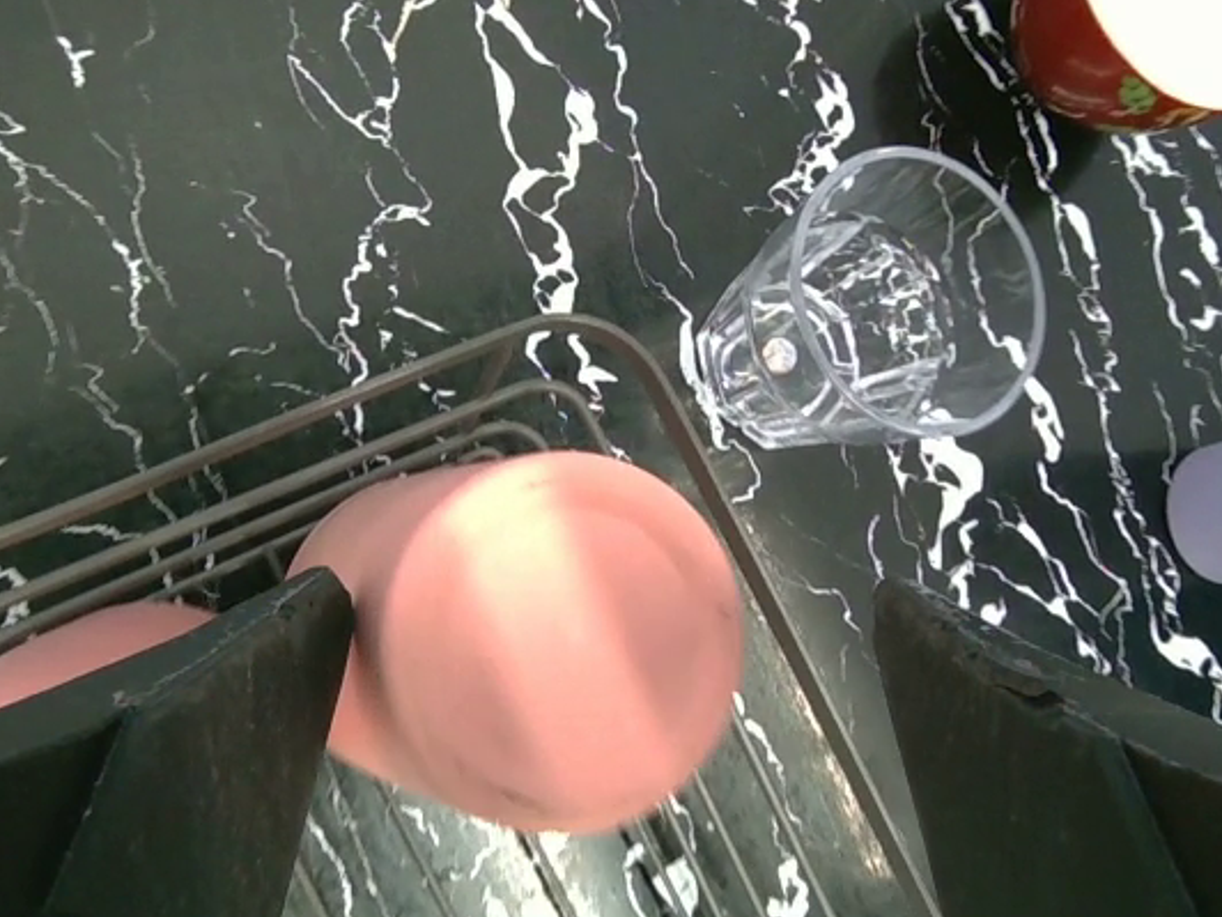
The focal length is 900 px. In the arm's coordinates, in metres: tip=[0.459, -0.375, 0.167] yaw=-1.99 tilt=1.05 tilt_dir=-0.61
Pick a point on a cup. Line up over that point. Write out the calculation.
Cup: at (1154, 26)
Going straight down, the gripper lands at: (616, 598)
Offset right in the image ≈ 0.231 m
Offset up in the image ≈ 0.214 m
Image right, in the arm's axes = (cos(yaw), sin(yaw)) = (cos(-1.99), sin(-1.99)) = (-0.407, -0.913)
Image up, in the arm's axes = (-sin(yaw), cos(yaw)) = (0.913, -0.407)
Move = offset right × image right + offset up × image up = 0.231 × (-0.407, -0.913) + 0.214 × (0.913, -0.407) = (0.101, -0.298) m
Target = tip + move = (0.459, -0.375) + (0.101, -0.298) = (0.560, -0.673) m
Length of the move = √(0.101² + (-0.298)²) = 0.315 m
Already lined up (within 0.02 m)? 0.315 ≥ 0.02, so no
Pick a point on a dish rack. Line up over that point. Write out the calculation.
Dish rack: at (720, 892)
Going straight down, the gripper lands at: (616, 598)
Offset right in the image ≈ 0.089 m
Offset up in the image ≈ -0.096 m
Image right, in the arm's axes = (cos(yaw), sin(yaw)) = (cos(-1.99), sin(-1.99)) = (-0.407, -0.913)
Image up, in the arm's axes = (-sin(yaw), cos(yaw)) = (0.913, -0.407)
Move = offset right × image right + offset up × image up = 0.089 × (-0.407, -0.913) + (-0.096) × (0.913, -0.407) = (-0.124, -0.042) m
Target = tip + move = (0.459, -0.375) + (-0.124, -0.042) = (0.335, -0.417) m
Length of the move = √((-0.124)² + (-0.042)²) = 0.131 m
Already lined up (within 0.02 m)? 0.131 ≥ 0.02, so no
